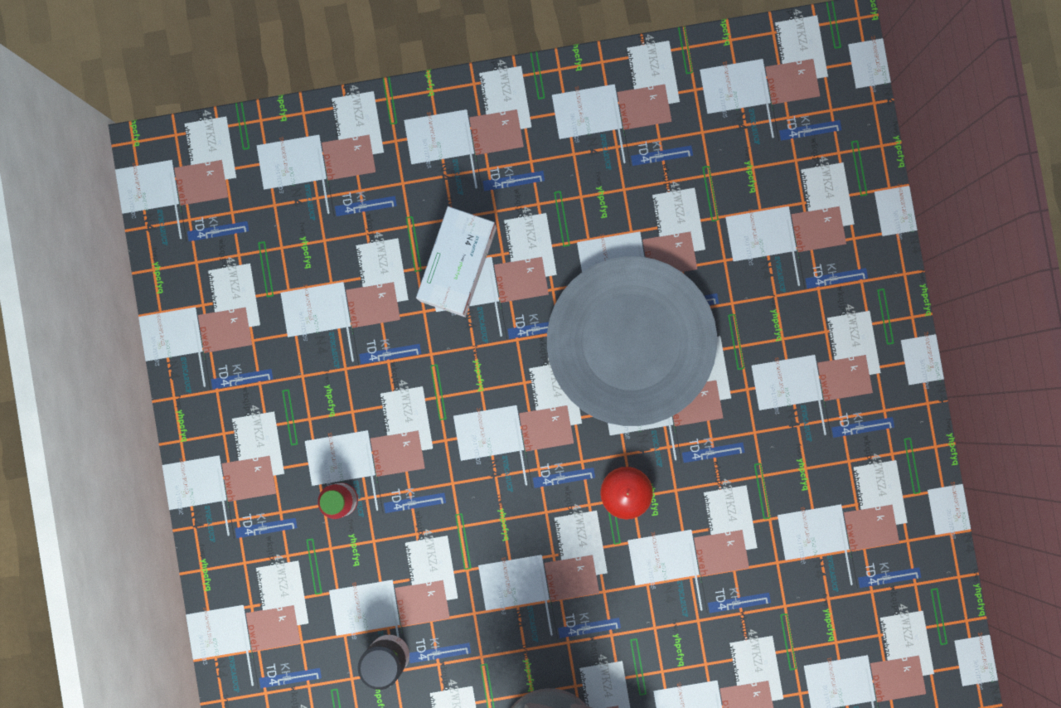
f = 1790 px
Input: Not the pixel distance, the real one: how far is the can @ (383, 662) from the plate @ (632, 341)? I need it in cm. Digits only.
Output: 52
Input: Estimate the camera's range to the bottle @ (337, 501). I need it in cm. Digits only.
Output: 224
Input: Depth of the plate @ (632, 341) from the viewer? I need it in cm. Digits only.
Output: 234
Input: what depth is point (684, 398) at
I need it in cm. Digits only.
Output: 232
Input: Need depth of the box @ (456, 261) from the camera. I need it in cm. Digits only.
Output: 228
